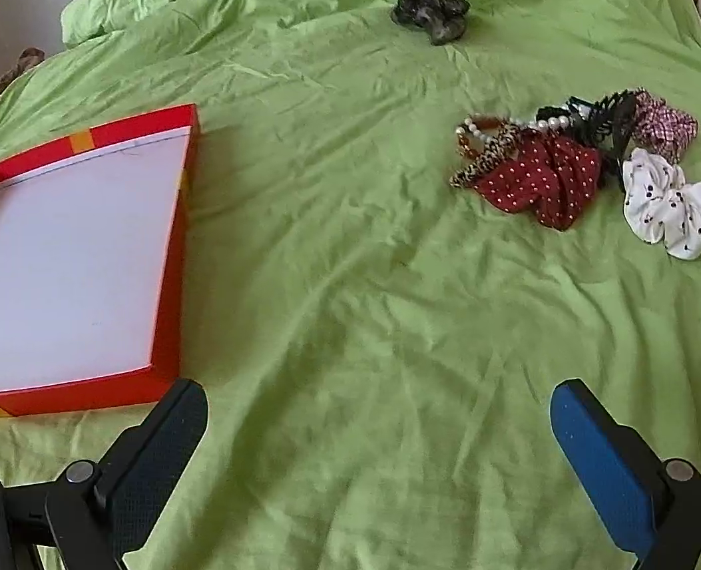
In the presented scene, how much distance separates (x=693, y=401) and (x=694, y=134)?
27.1 cm

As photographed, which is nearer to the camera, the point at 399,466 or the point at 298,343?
the point at 399,466

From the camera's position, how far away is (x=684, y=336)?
0.552ft

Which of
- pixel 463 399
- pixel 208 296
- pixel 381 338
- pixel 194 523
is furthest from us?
pixel 208 296

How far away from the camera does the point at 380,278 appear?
21.6cm

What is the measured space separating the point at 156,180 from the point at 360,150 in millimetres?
162

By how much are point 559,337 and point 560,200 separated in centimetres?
9.2

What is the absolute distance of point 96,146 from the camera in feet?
1.050

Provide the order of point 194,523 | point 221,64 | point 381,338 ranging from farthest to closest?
point 221,64
point 381,338
point 194,523

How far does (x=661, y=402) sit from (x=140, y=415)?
25.0 cm

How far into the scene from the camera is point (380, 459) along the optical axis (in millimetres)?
156

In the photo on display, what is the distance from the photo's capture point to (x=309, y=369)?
0.180 metres

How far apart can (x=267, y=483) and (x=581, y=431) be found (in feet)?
0.402

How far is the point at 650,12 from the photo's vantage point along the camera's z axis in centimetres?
38.0

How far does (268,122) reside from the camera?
33.4cm

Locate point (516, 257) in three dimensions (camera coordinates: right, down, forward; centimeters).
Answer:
(9.4, -1.5, 21.9)

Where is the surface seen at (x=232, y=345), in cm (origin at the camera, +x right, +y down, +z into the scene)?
(-5.9, 3.1, 19.8)

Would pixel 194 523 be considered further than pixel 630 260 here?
No

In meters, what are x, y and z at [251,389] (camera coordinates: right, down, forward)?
(-0.042, 0.044, 0.165)

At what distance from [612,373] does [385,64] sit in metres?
0.369

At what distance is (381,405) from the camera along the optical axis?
0.170 metres

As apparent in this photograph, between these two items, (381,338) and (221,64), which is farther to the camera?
(221,64)

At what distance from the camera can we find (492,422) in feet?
0.526
